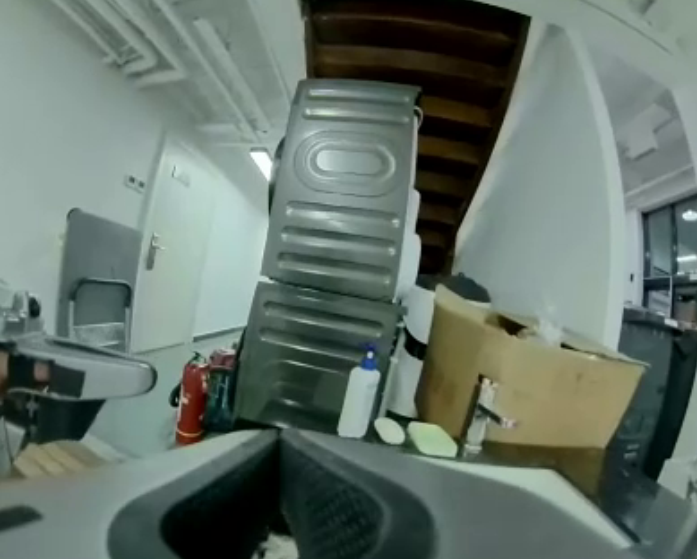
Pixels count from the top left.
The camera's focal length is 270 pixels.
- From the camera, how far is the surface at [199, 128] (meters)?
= 2.29
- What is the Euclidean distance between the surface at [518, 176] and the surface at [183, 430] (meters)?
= 2.43
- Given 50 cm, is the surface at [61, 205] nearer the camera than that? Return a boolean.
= False
